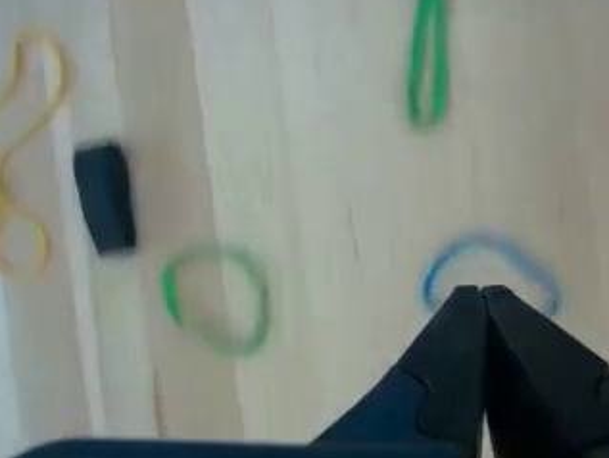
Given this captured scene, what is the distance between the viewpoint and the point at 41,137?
37.0cm

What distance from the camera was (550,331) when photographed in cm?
8.1

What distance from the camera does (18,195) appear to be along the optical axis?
378mm

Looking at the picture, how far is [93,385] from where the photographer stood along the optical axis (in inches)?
14.45

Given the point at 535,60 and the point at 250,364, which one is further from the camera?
the point at 250,364

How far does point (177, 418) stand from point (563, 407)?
12.32 inches

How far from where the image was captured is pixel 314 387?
319mm

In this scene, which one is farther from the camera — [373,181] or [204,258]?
[204,258]

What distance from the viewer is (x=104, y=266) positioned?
36.0 cm

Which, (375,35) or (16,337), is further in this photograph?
(16,337)

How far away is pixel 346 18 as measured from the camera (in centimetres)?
30.1

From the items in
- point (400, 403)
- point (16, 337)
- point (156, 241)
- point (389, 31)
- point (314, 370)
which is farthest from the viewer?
point (16, 337)

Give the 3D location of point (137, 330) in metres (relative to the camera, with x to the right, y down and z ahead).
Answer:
(-0.088, 0.054, 0.355)

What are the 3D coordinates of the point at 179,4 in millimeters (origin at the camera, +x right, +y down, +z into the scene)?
(-64, -117, 334)

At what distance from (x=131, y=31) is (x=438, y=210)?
0.625ft

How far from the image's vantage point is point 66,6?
35.9cm

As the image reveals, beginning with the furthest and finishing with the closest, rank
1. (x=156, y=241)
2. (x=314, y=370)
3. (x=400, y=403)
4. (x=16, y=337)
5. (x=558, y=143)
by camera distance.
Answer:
(x=16, y=337) → (x=156, y=241) → (x=314, y=370) → (x=558, y=143) → (x=400, y=403)

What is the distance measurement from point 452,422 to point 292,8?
0.928ft

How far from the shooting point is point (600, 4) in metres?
0.257

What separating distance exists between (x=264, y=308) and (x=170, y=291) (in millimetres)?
54

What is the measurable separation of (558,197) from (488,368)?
0.210 metres

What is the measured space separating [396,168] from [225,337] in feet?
0.413

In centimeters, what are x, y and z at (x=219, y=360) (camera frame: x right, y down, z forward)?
(-4.2, 6.8, 33.8)
